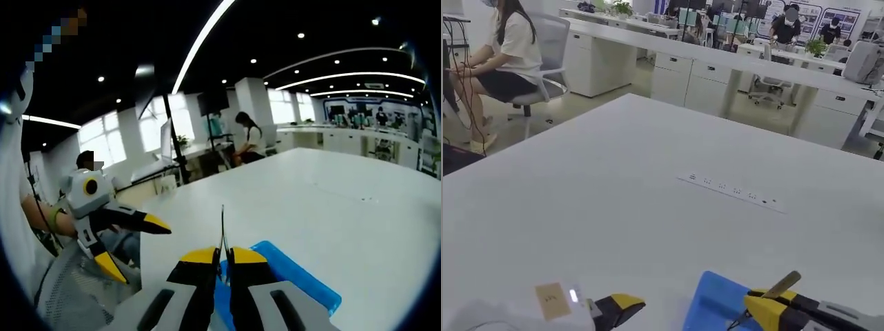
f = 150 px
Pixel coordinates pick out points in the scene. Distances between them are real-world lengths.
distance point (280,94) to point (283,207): 576 centimetres
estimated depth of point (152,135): 364 centimetres
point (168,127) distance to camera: 75 centimetres
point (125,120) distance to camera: 324 centimetres
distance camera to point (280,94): 468 centimetres
